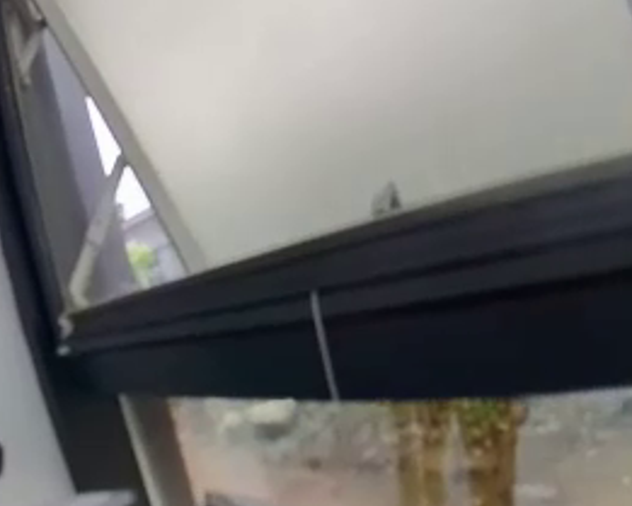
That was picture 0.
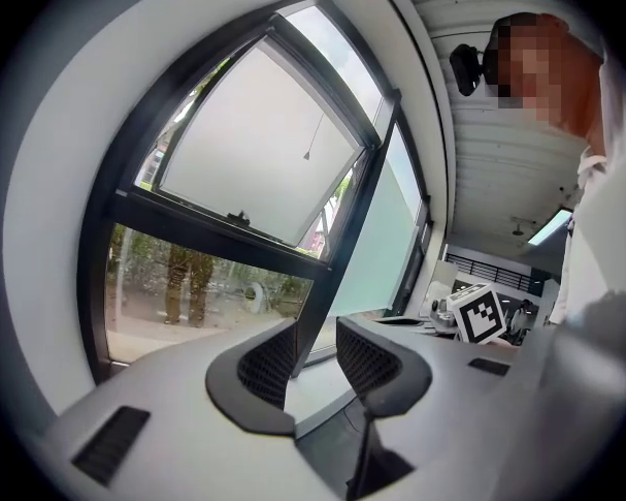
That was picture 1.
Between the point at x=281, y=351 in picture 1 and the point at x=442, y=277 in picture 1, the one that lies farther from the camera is the point at x=442, y=277 in picture 1.
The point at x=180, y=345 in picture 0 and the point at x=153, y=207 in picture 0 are forty-one centimetres apart.
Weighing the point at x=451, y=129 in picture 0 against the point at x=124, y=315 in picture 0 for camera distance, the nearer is the point at x=124, y=315 in picture 0.
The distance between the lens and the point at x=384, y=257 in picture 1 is one hundred forty-nine centimetres.
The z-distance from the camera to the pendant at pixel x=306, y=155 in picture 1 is seventy-four centimetres.
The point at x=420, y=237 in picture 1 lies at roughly two hundred six centimetres from the camera.
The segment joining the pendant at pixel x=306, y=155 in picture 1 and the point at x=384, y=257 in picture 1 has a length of one hundred twenty-one centimetres.
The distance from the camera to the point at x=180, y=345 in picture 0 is thirty-three centimetres.
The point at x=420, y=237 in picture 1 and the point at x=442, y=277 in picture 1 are one hundred ten centimetres apart.
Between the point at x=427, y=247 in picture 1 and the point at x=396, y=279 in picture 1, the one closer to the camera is the point at x=396, y=279 in picture 1.
